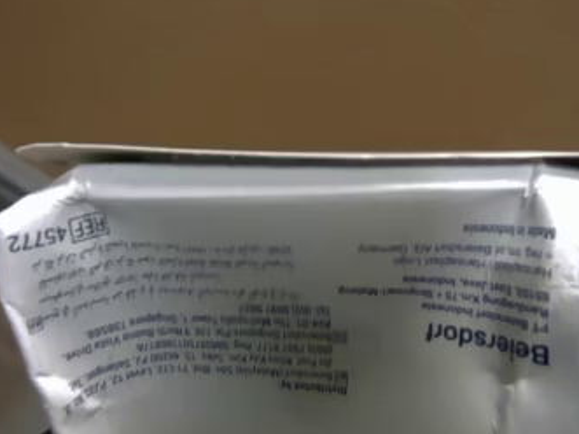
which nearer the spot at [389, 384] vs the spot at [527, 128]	The spot at [389, 384].
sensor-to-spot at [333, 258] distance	6.6 centimeters.
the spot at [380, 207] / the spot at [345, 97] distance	47.4 centimeters.
